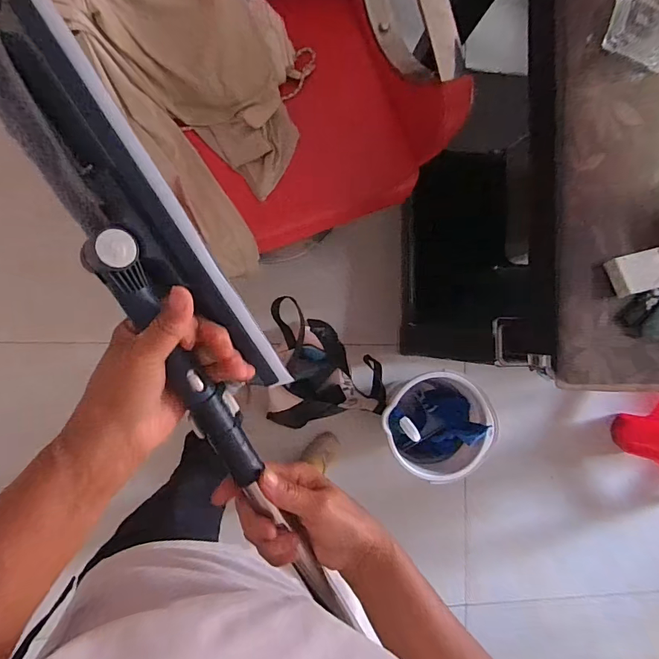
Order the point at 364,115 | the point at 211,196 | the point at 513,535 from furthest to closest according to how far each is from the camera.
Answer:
the point at 513,535
the point at 364,115
the point at 211,196

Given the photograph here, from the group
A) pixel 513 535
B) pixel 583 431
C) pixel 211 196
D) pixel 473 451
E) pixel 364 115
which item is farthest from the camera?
pixel 513 535

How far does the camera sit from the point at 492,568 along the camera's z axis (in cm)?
164.5

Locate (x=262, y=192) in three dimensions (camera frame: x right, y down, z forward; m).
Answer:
(-0.133, -0.268, 0.815)

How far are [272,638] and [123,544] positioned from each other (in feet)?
1.345

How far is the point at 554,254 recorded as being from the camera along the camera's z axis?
611 millimetres

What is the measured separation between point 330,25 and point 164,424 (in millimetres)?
889

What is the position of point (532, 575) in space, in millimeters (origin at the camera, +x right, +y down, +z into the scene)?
(749, 911, 1587)

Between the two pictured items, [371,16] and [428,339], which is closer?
[371,16]

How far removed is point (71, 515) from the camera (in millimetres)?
249

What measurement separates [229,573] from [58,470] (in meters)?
0.232

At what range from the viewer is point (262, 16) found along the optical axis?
75.8cm

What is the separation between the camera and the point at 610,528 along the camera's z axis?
147.6 cm

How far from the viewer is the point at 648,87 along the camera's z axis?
24.41 inches

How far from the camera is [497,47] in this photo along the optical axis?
1216 mm

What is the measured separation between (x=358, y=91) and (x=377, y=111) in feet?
0.178

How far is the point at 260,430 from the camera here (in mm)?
1426

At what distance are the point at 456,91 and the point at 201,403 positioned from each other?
0.676 m

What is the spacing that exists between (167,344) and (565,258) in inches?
21.77

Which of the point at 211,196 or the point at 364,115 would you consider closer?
the point at 211,196

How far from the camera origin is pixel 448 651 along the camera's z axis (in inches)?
12.33

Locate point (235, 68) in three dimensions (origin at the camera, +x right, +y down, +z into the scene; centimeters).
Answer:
(-17.5, -48.2, 76.7)

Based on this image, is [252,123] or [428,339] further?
[428,339]
